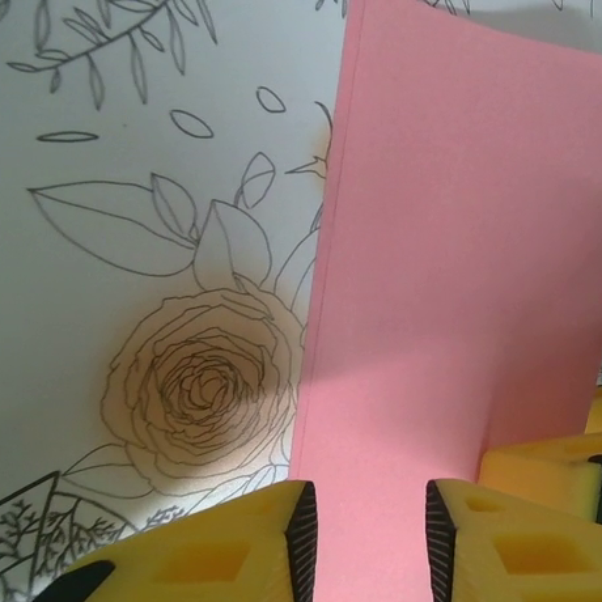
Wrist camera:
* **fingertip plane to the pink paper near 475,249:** 2.1 in
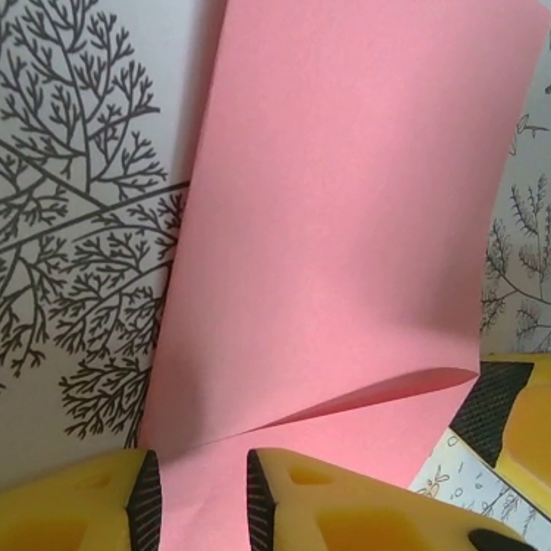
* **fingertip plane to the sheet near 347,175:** 1.3 in
